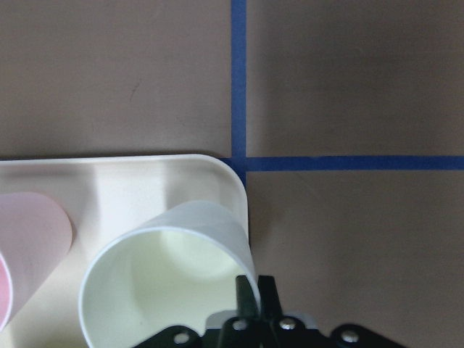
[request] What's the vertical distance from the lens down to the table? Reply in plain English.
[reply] It's 0.231 m up.
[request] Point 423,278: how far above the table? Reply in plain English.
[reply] It's 0.000 m up.
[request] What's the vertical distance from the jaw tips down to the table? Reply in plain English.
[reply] The drop is 0.082 m.
